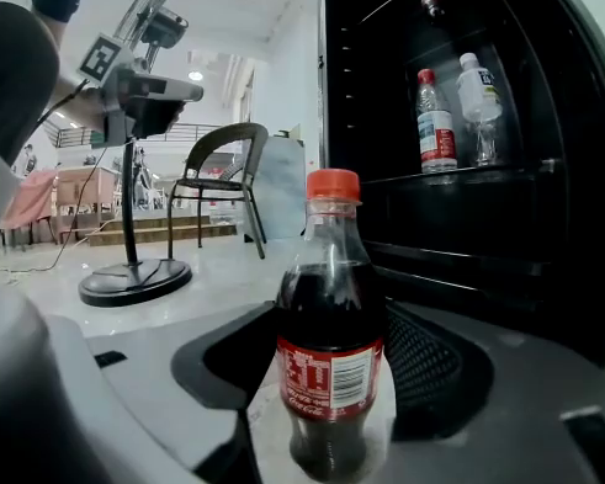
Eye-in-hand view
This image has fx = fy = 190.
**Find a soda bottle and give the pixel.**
(330, 325)

